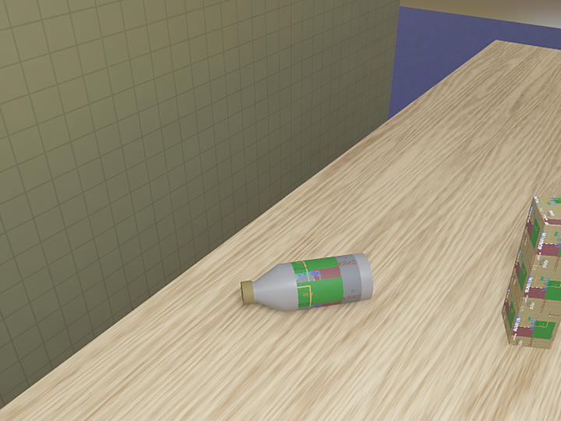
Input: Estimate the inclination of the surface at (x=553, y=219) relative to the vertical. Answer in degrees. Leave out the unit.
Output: 90
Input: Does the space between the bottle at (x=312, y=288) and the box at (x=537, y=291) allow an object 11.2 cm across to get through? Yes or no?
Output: Yes
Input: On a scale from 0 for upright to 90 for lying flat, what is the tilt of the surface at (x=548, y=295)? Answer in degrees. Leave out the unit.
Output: 0
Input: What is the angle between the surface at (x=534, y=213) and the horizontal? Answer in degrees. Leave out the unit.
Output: 89
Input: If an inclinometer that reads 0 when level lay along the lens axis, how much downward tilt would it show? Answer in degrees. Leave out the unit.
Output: 33
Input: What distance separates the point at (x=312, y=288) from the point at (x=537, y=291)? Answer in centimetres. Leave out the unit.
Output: 25.4
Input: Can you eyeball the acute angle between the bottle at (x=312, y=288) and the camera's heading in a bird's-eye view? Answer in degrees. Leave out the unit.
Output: 79
